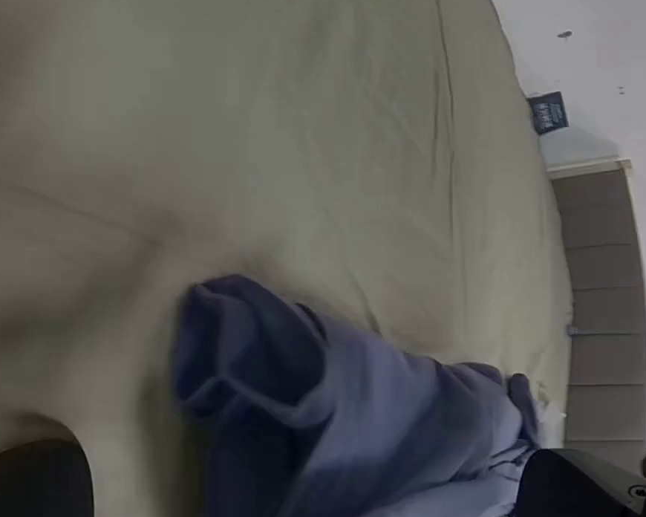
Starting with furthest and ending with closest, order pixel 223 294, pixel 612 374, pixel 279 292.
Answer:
pixel 612 374, pixel 279 292, pixel 223 294

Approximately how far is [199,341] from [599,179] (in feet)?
5.34

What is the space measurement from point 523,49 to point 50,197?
4.398 ft

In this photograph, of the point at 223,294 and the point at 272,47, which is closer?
the point at 223,294

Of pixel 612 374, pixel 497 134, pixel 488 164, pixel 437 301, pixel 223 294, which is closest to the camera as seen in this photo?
pixel 223 294

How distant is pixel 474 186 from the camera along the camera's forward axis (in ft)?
1.30

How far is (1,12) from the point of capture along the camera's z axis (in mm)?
72

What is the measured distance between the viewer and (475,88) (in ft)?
1.53

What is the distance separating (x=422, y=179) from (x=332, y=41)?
0.12 m

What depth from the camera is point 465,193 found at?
36.5cm

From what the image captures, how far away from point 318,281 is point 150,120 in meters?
0.09

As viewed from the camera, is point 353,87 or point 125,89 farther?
point 353,87

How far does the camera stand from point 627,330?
3.462 feet

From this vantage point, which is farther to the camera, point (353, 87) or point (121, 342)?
point (353, 87)

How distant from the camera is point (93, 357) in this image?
9.0 centimetres

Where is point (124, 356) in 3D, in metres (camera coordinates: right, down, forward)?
(-0.050, 0.025, 0.097)

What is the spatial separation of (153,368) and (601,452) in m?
1.29

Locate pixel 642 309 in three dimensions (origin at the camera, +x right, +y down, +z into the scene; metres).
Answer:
(0.984, 0.155, 1.053)

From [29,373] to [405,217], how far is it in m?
0.21

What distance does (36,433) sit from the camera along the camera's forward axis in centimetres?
7.4

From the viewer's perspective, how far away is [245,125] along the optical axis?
14.1 centimetres

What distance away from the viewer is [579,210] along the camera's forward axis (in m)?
1.31

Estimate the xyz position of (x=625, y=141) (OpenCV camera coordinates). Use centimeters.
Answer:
(112.7, -43.4, 127.1)
